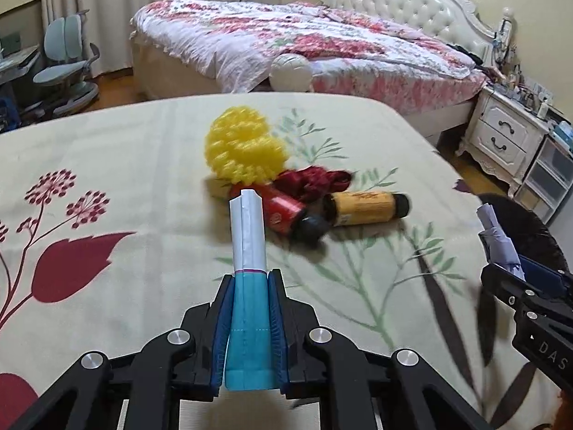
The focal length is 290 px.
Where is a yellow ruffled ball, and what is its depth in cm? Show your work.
Pixel: (243, 152)
Edge pixels: (217, 118), (268, 181)
Size in the image = √((268 - 217)² + (181 - 118)²) = 81 px
Actual size ≈ 5.4 cm
Distance from the camera = focal length × actual size / size in the image = 290 × 5.4 / 81 = 19.3 cm
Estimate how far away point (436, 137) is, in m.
1.325
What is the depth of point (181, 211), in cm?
20.8
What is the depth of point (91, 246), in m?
0.180
